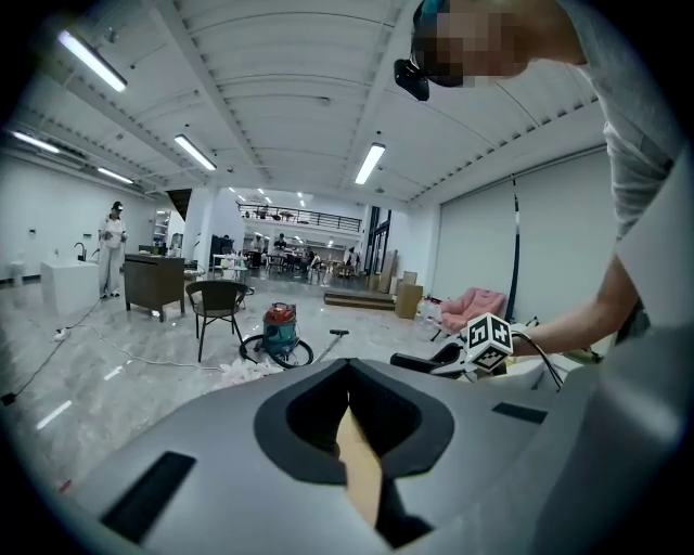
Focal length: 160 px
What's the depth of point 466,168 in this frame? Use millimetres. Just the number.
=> 2107
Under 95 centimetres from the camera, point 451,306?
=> Nope
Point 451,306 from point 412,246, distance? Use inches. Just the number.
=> 86.1
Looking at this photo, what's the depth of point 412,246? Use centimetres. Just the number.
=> 388.5
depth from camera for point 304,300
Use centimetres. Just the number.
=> 360.7
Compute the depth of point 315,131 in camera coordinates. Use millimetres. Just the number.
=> 1977
